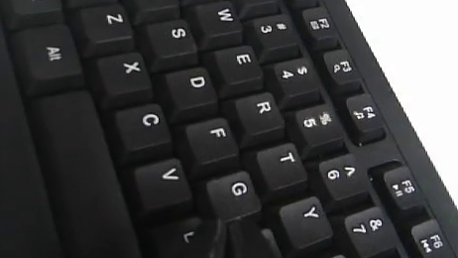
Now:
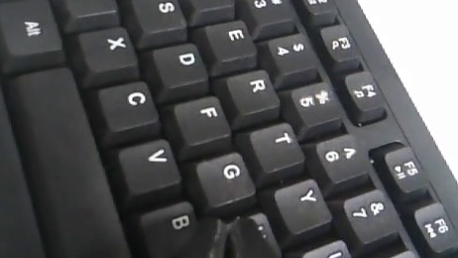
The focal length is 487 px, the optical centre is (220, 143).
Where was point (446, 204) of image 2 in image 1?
[441, 221]
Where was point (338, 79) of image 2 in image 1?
[339, 101]
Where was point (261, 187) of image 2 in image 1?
[266, 203]
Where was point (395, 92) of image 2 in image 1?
[393, 114]
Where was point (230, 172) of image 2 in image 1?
[238, 189]
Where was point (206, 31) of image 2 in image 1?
[216, 55]
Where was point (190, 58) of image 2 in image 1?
[201, 80]
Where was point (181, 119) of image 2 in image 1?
[192, 139]
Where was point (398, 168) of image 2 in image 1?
[395, 186]
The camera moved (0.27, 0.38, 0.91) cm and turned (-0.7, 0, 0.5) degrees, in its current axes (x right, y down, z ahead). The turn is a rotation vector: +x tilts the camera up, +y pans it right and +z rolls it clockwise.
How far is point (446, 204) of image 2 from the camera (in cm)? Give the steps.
Match in image 1: (441, 221)
Lens distortion: small
Corrected for the turn = (441, 221) rotated by (0.7, 0, -0.5) degrees = (441, 213)
Disparity in y = 213 − 204 = 9 px, too small to triangulate
Depth ≈ 15.3 cm
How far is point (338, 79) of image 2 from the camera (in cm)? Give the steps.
Match in image 1: (339, 101)
Lens distortion: small
Corrected for the turn = (339, 101) rotated by (0.7, 0, -0.5) degrees = (339, 94)
Disparity in y = 94 − 79 = 15 px
Pixels from centre = 94 − 143 = -49 px
Depth = (focal length × move down − pixels from centre × move ahead) / disparity = (487 × 0.38 − (-49) × 0.91) / 15 = (185.06 − (-44.59)) / 15 = 229.65 / 15 = 15.3 cm
